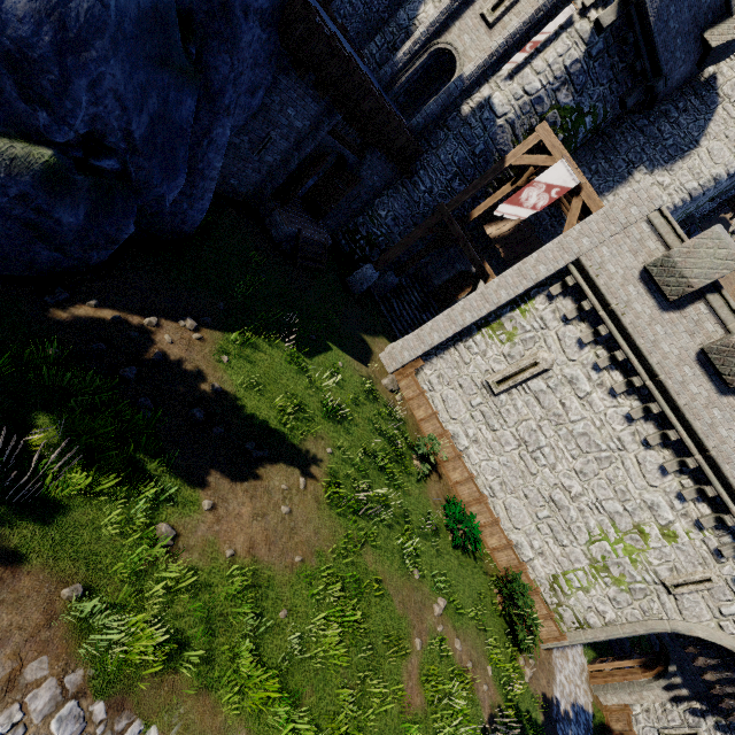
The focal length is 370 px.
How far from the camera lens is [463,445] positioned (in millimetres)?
15469

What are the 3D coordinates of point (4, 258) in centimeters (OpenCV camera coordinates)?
(-620, -185, 627)

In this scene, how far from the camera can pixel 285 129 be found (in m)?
11.8

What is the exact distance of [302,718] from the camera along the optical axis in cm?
656

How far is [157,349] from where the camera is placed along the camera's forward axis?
25.8ft

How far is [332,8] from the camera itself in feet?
52.6

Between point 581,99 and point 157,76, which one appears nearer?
point 157,76

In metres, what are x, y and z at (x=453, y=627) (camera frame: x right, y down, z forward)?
(2.58, 7.85, 11.09)

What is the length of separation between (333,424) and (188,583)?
570 centimetres

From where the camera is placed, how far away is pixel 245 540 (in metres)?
7.39

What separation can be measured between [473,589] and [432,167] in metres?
17.4

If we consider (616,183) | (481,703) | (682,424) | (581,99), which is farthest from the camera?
(616,183)

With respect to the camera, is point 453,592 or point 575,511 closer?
point 453,592

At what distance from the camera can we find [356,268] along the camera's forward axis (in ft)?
64.1

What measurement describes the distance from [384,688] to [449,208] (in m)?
15.6

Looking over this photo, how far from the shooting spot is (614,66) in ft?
46.6

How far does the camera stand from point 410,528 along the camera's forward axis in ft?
38.1

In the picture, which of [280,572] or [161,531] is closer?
[161,531]

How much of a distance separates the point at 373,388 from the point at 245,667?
30.3ft

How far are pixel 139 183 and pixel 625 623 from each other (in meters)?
20.0

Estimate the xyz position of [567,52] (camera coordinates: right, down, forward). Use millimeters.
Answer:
(7639, -12016, 14008)

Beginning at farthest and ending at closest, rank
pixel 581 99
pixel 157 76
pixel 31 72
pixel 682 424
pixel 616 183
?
pixel 616 183
pixel 581 99
pixel 682 424
pixel 157 76
pixel 31 72

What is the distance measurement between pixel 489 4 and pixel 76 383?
19.8 meters
